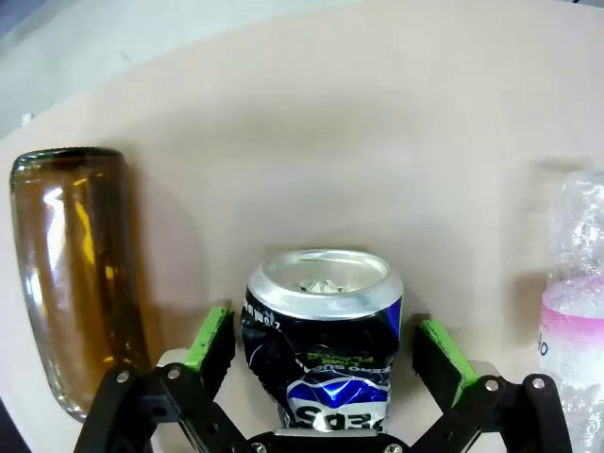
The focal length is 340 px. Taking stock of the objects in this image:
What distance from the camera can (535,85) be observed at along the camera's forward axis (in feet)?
0.370

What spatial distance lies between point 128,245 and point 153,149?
0.043m

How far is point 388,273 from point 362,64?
0.264 feet

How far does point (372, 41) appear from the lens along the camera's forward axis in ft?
0.395

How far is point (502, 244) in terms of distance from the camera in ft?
0.413

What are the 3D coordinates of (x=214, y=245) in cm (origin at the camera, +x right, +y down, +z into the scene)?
(-3.7, 0.6, 14.1)

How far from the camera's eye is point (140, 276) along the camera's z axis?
0.149 m

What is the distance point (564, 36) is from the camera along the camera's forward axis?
0.346 feet

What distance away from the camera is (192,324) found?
149mm

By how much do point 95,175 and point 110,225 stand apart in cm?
2.0

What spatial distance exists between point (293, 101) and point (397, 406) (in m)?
0.143

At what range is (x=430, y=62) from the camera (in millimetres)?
119

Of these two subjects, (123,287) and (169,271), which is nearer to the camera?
(123,287)

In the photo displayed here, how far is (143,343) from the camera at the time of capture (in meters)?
0.137

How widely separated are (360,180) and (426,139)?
31 mm

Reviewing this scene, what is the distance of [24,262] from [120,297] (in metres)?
0.044

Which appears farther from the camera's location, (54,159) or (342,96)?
(342,96)

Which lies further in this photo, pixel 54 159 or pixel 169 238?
pixel 169 238

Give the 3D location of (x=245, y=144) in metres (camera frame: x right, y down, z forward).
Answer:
(-0.022, -0.035, 0.133)

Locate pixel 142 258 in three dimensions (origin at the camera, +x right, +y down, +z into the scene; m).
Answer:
(-0.074, 0.012, 0.147)

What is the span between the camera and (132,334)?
0.127 meters
